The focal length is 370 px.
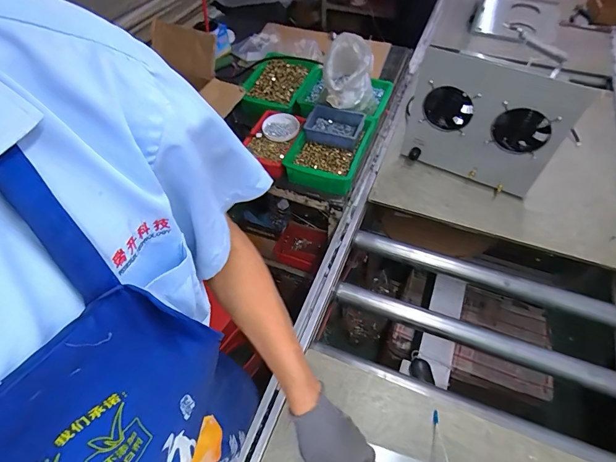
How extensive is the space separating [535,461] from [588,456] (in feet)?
0.32

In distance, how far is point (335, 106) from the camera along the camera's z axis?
0.97m

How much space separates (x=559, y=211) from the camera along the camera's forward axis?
86.9 centimetres

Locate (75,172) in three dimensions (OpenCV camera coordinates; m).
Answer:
(-0.134, -0.034, 0.211)

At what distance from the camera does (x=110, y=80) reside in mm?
216

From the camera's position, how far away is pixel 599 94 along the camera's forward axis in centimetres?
110.1

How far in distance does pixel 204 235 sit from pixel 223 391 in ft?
0.84

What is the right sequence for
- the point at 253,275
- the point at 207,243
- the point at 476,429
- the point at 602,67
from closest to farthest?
1. the point at 207,243
2. the point at 253,275
3. the point at 476,429
4. the point at 602,67

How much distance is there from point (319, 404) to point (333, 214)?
523 millimetres

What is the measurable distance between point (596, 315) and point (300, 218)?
0.86 m

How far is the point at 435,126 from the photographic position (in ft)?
2.85

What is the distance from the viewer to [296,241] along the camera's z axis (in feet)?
4.12

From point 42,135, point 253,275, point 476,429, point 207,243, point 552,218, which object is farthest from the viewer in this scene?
point 552,218

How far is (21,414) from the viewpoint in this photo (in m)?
0.20

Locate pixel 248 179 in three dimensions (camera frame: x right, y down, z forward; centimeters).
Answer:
(-6.4, -5.5, 39.2)

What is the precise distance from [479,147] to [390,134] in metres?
0.28

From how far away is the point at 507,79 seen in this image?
70.2cm

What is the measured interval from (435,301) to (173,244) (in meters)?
0.91

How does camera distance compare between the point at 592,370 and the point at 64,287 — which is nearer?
the point at 64,287

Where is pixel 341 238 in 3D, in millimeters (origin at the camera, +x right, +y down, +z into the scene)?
(79, 17, 869)

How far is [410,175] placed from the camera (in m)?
0.95

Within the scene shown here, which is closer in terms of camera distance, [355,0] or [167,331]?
[167,331]

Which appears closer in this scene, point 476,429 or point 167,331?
point 167,331
